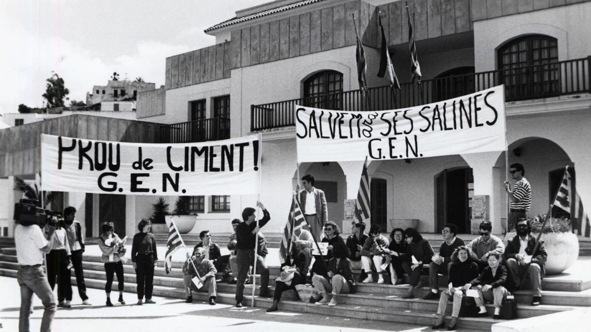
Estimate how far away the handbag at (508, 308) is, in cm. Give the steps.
Edges: (508, 295), (508, 319)
Actual span ≈ 39.3 cm
Apparent span = 319 - 295 = 24 px
Focal length ≈ 620 px
Depth = focal length * actual span / apparent span = 620 * 39.3 / 24 = 1015.2 cm
